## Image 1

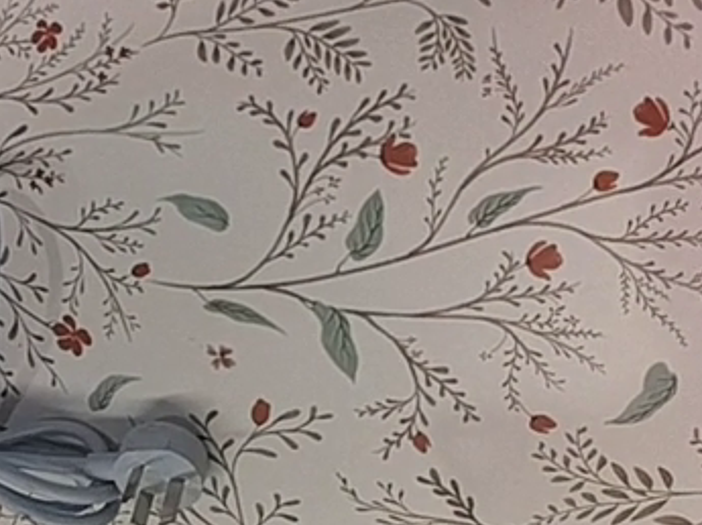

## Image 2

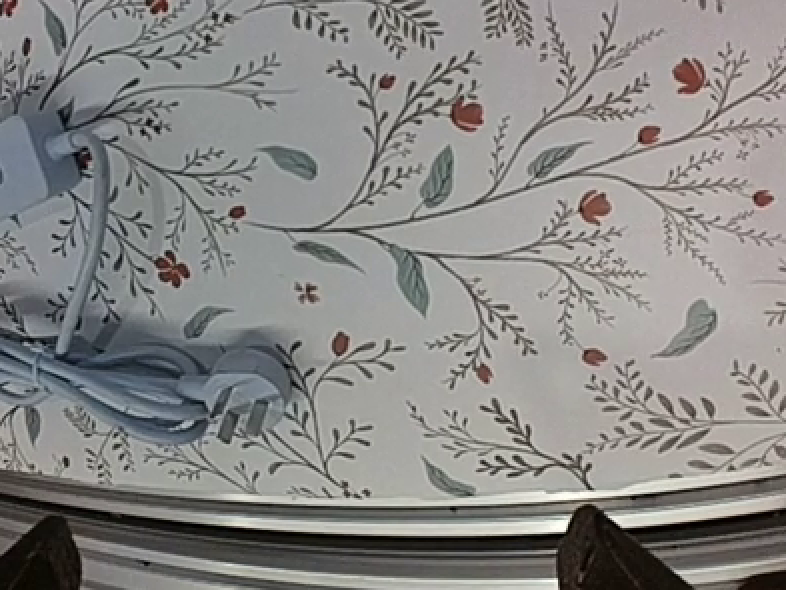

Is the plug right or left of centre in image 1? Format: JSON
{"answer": "left"}
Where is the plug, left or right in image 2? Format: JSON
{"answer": "left"}
